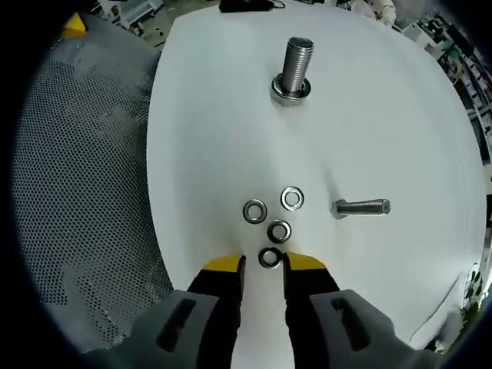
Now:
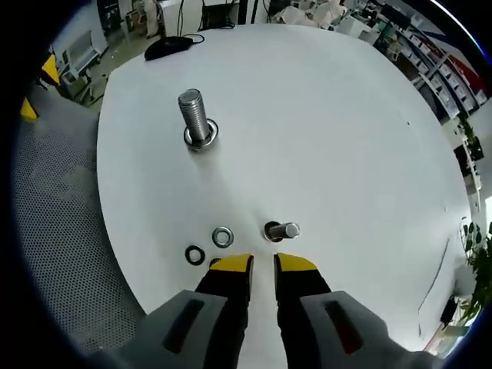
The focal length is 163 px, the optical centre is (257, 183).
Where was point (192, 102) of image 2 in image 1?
[302, 49]
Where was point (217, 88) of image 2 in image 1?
hidden
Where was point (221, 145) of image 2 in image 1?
[307, 104]
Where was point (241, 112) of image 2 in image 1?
[328, 82]
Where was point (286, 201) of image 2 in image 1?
[359, 181]
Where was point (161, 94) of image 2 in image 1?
[240, 42]
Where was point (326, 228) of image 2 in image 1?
[383, 221]
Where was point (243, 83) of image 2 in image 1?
[329, 56]
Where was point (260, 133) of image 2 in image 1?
[345, 107]
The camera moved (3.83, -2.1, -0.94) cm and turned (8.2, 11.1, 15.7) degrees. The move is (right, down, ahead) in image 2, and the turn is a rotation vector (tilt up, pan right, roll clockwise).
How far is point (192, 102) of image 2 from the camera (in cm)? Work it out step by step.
Match in image 1: (302, 49)
Lens distortion: too large to triangulate
Depth by eye ~ 10.2 cm
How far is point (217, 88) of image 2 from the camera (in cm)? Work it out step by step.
Match in image 1: hidden, so can't triangulate
Depth by eye ~ 19.2 cm
